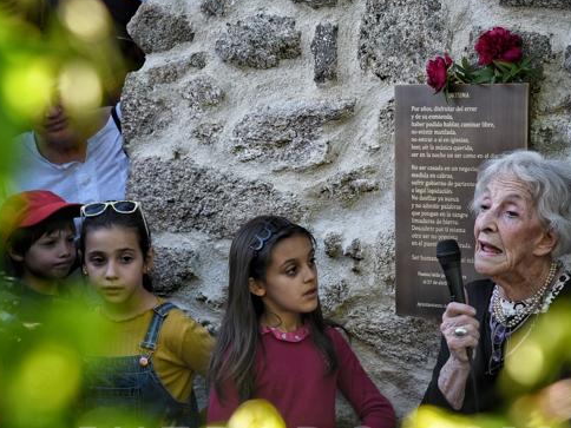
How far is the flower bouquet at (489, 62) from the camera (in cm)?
268.0
